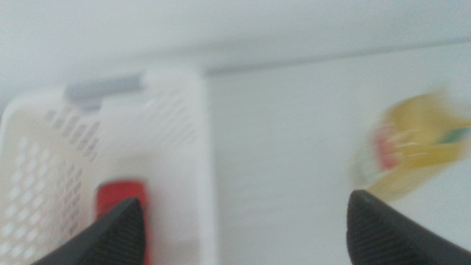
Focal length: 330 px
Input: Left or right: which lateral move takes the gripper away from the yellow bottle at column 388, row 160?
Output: Left
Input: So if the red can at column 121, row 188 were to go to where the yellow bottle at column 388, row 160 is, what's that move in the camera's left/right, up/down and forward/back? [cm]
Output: Right: 26.3 cm, up: 3.7 cm and back: 7.3 cm
